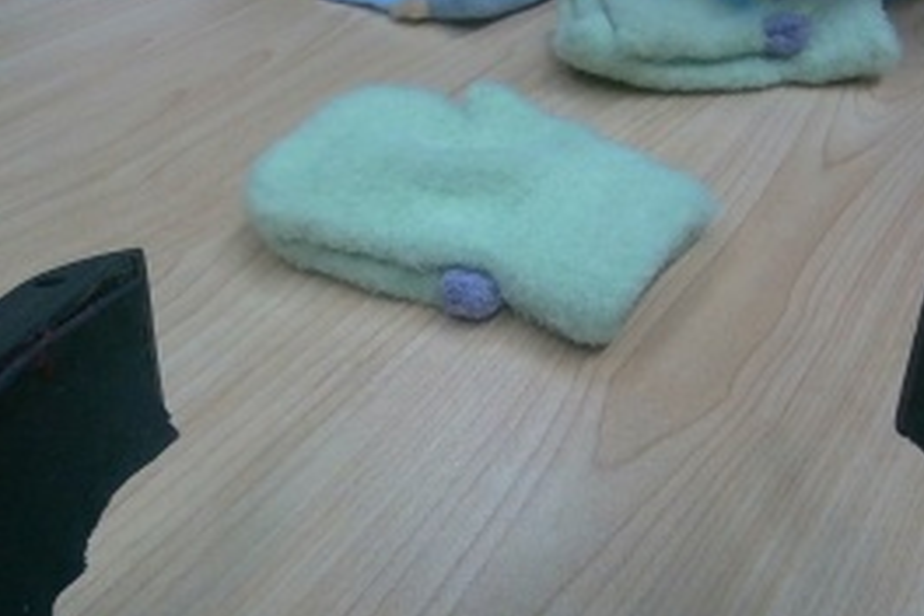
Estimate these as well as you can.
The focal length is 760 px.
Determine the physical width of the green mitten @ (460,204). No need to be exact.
I'd put it at 4 in.
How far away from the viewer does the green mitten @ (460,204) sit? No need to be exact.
It's roughly 8 in from the lens.
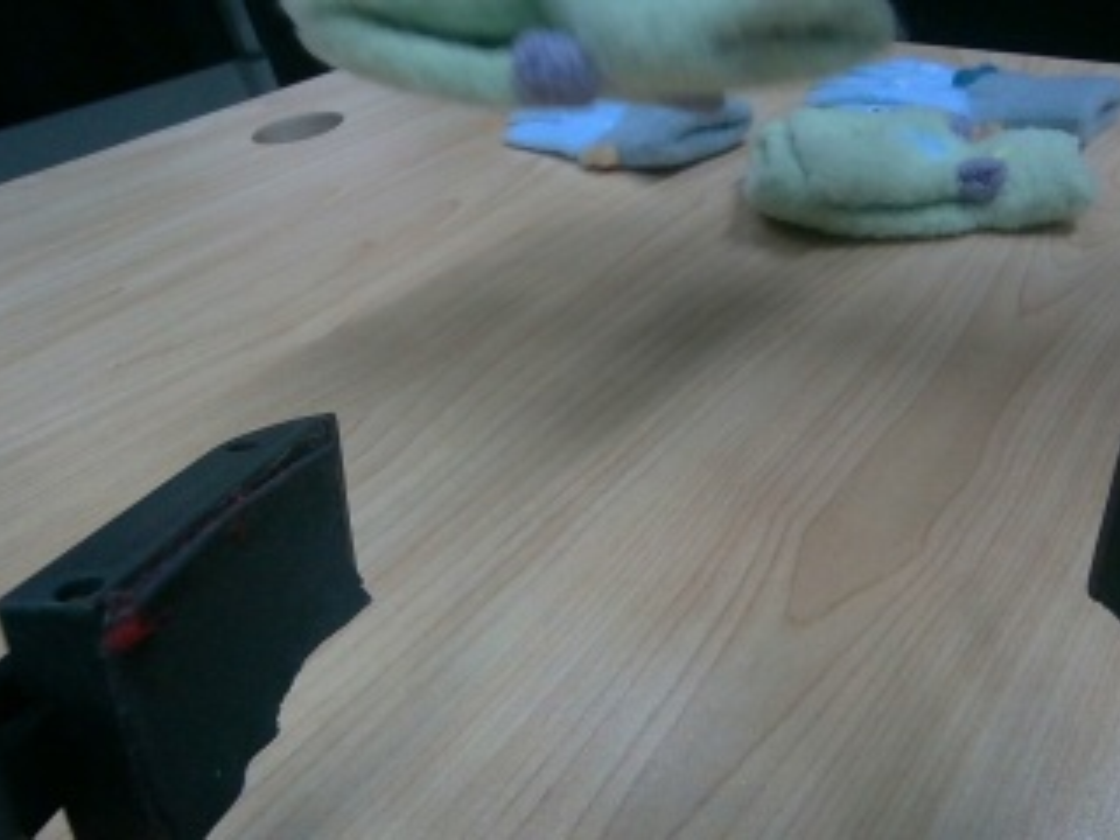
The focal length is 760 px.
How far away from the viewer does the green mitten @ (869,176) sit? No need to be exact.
It's roughly 10 in from the lens.
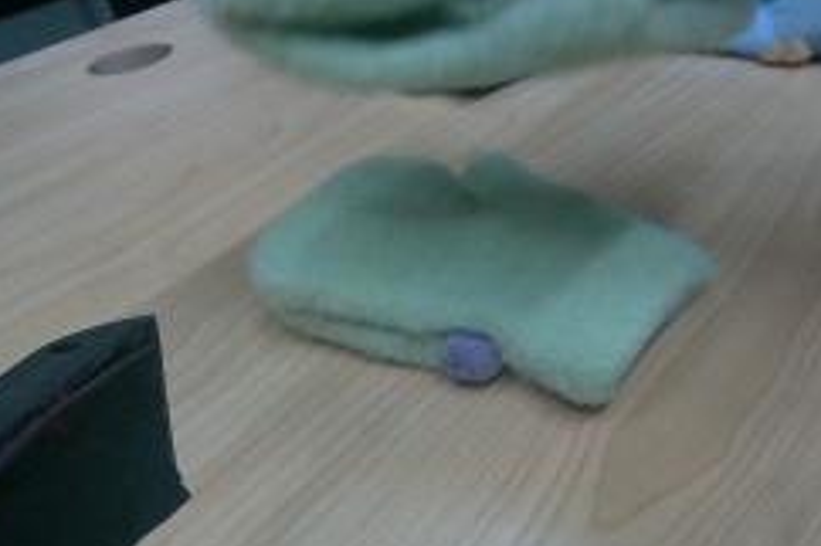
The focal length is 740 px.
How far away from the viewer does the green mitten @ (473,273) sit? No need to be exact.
It's roughly 7 in from the lens.
